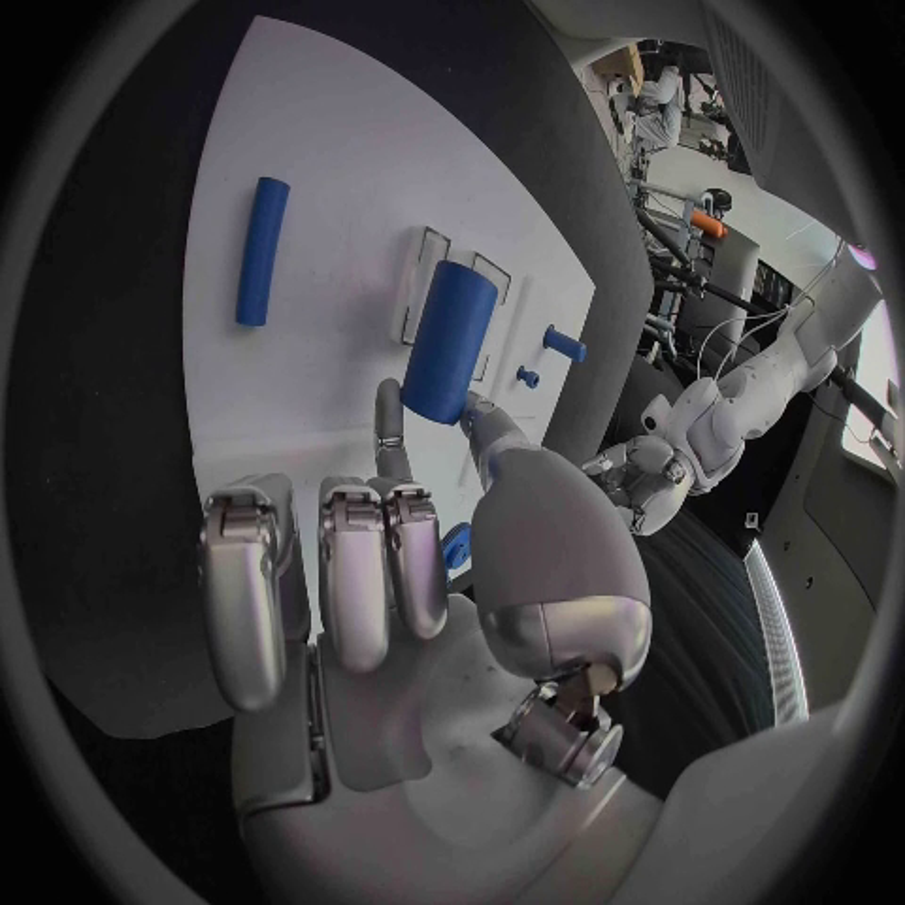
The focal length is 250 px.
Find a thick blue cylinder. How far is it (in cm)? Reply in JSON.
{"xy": [460, 302], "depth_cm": 10.7}
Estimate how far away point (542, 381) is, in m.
0.278
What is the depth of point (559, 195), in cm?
18.2
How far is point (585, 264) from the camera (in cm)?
25.4
